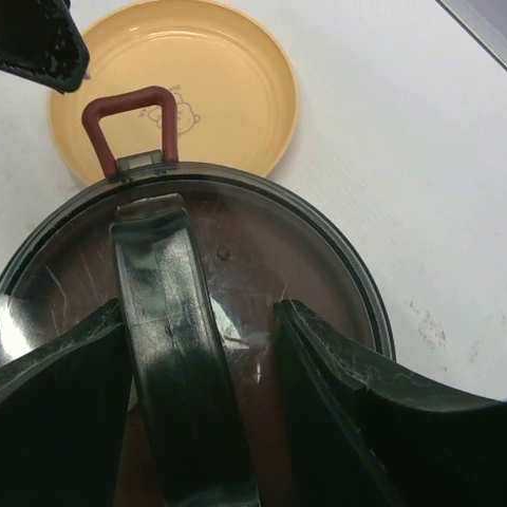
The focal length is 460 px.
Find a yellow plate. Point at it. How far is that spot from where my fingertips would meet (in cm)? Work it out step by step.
Where the fingertips would meet: pixel (202, 309), depth ≈ 14.9 cm
Yellow plate: pixel (180, 44), depth ≈ 40.2 cm
Ahead = object depth − fingertip depth = 40.2 − 14.9 = 25.3 cm
Right of the fingertips ≈ -2.5 cm
Down from the fingertips ≈ -20.1 cm
Straight-line distance = √(ahead² + right² + down²) = √(25.3² + (-2.5)² + (-20.1)²) = 32.4 cm
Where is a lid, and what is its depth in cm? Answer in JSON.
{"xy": [276, 254], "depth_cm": 17.0}
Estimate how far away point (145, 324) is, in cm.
12.1
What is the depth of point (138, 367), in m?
0.118
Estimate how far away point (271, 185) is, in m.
0.172
